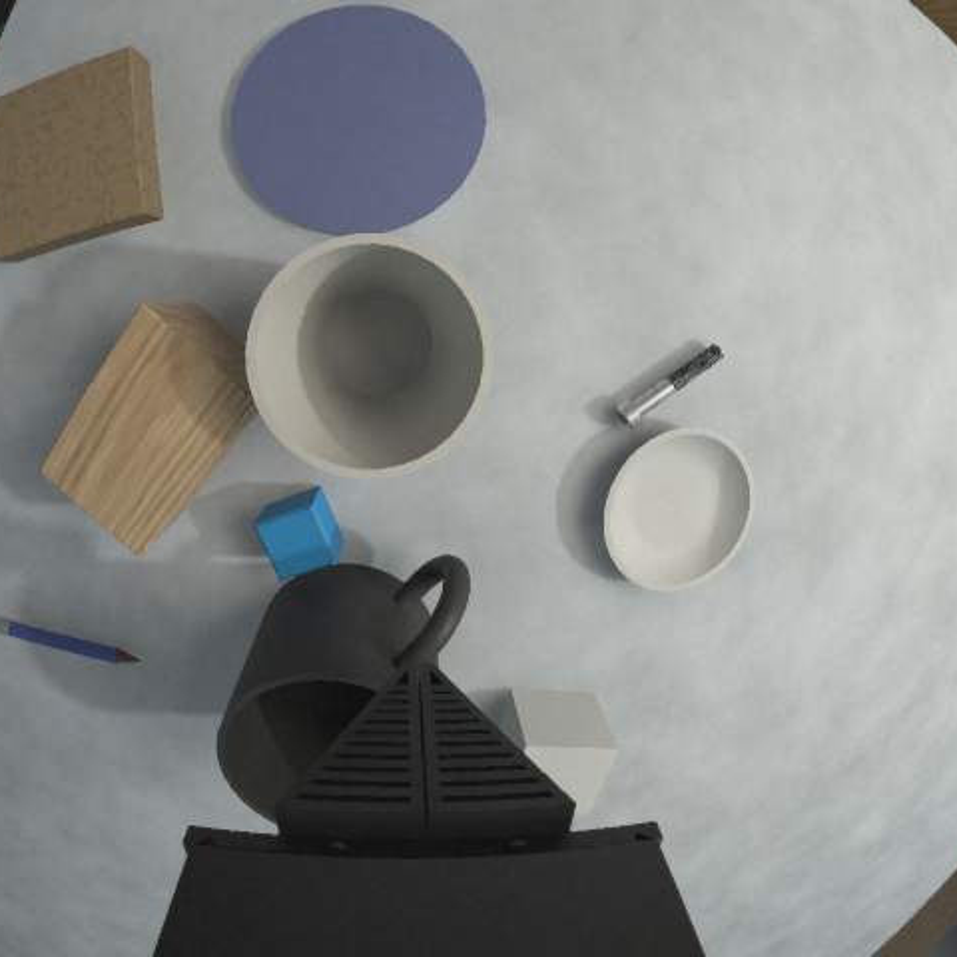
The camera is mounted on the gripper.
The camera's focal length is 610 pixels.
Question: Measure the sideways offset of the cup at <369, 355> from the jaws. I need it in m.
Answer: Left: 0.02 m.

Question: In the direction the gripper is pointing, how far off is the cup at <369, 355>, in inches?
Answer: Approx. 4 in.

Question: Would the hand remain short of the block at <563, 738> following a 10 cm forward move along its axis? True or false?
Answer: False.

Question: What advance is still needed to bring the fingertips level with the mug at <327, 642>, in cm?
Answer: Approx. 3 cm.

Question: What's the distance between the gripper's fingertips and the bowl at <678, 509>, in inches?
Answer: Approx. 6 in.

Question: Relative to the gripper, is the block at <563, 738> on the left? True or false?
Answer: False.

